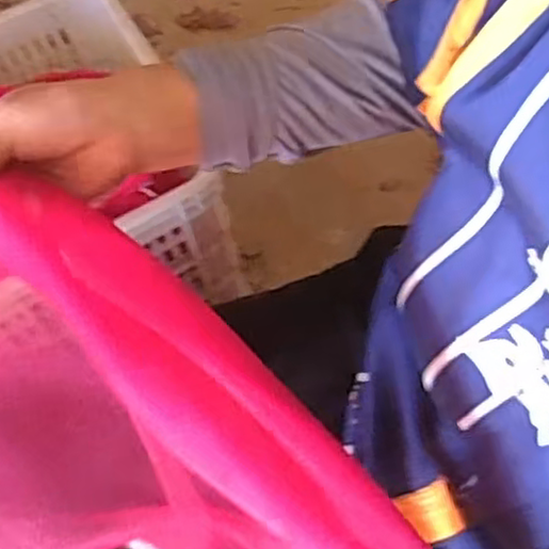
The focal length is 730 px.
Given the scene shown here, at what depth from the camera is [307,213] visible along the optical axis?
1.004 m

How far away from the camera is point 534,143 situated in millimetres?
253

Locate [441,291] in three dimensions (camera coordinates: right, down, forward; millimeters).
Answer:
(76, 6, 333)

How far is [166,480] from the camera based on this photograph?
0.356 metres

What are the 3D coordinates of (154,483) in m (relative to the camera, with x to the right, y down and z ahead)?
(-0.056, 0.095, 0.358)

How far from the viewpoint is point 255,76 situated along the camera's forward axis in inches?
16.69

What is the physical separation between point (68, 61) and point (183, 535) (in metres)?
0.684

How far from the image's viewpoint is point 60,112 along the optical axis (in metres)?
0.384

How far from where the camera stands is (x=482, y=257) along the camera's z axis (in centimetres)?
30.7

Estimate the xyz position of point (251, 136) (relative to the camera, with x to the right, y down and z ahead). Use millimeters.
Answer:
(-14, -85, 436)

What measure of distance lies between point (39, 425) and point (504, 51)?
0.290m

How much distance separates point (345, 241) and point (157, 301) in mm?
680

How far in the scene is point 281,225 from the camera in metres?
1.001

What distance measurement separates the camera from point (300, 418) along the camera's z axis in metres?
0.345

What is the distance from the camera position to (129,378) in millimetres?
318

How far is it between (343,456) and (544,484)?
0.279ft
